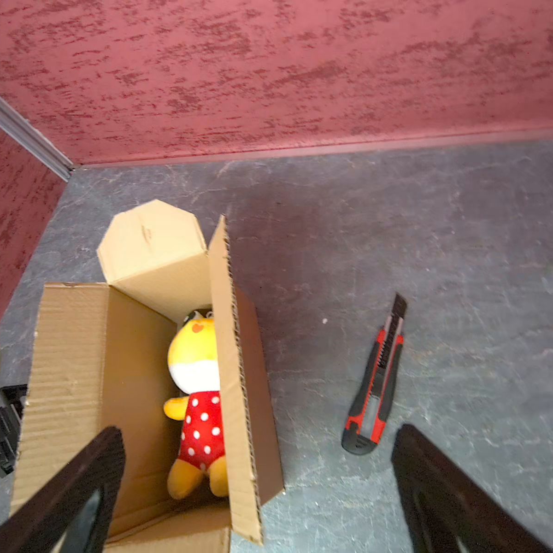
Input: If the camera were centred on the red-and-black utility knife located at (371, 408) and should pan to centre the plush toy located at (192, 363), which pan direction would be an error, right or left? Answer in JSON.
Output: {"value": "right"}
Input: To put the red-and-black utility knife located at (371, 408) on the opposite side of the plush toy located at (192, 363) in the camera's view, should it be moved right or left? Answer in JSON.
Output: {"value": "left"}
